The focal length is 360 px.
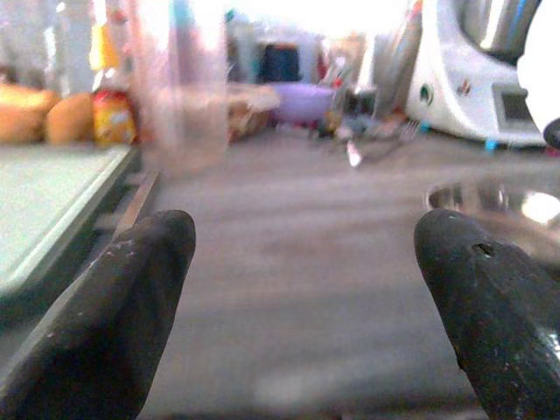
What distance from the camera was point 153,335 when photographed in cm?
7.4

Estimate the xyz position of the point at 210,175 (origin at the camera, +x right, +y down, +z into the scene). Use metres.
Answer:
(-0.083, -0.037, 0.405)

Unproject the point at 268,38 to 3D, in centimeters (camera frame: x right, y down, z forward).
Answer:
(-2.8, -31.4, 65.9)

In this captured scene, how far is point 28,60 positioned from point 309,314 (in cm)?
54.9

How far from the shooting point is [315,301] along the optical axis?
0.219m

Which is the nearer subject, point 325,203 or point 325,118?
point 325,203

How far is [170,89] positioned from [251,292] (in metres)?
0.236

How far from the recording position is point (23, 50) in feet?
1.629

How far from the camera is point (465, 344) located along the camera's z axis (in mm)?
74

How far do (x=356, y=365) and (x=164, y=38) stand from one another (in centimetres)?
31.6

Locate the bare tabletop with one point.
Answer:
(289, 288)

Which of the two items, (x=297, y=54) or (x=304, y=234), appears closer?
(x=304, y=234)

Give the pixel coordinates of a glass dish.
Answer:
(500, 206)

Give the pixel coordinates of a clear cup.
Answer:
(179,88)

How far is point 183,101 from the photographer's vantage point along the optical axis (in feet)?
1.203

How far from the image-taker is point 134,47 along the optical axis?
37.4 cm

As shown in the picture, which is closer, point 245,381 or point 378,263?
point 245,381

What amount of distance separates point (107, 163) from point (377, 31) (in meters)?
0.554

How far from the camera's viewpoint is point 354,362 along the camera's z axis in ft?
0.590

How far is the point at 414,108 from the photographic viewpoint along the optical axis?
687mm
